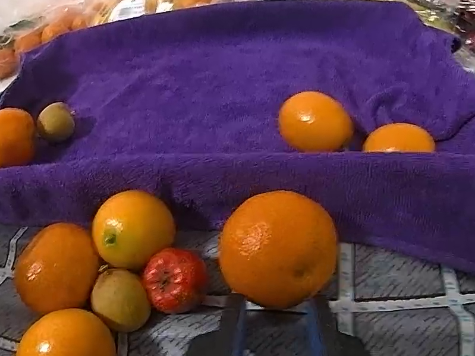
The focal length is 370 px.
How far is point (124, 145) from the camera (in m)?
0.20
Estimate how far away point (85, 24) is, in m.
0.36
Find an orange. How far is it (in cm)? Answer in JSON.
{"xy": [277, 240], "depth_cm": 11.3}
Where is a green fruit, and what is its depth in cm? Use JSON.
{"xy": [56, 120], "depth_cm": 20.1}
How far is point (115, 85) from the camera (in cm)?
25.9
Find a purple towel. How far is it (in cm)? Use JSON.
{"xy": [175, 98], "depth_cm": 23.1}
